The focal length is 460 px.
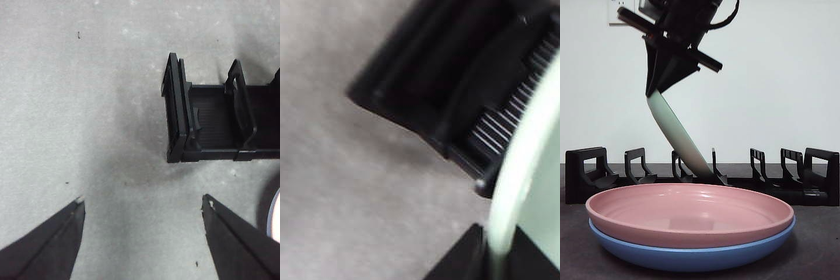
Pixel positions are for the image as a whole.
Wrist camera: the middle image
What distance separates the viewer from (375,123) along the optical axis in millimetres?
321

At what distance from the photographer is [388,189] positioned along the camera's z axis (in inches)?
12.20

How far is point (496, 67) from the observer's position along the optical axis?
26.2cm

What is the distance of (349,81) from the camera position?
1.095 ft

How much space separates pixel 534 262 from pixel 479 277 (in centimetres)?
1.5

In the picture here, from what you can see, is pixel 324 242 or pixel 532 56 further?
pixel 324 242

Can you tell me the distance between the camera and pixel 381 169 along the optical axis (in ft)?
1.029

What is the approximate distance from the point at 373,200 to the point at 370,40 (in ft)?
0.365

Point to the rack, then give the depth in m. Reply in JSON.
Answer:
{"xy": [455, 80], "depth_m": 0.264}

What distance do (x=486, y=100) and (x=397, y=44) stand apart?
0.206ft

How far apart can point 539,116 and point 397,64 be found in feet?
0.447

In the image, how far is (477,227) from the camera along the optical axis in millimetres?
118

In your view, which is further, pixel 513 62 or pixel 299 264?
pixel 299 264

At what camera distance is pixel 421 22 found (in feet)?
0.747

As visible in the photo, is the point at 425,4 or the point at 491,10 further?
the point at 491,10

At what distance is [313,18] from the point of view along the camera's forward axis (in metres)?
0.354

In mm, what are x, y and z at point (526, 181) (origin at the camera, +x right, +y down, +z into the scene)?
(25, 10, 106)

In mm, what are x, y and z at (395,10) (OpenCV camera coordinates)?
(-17, -91, 328)
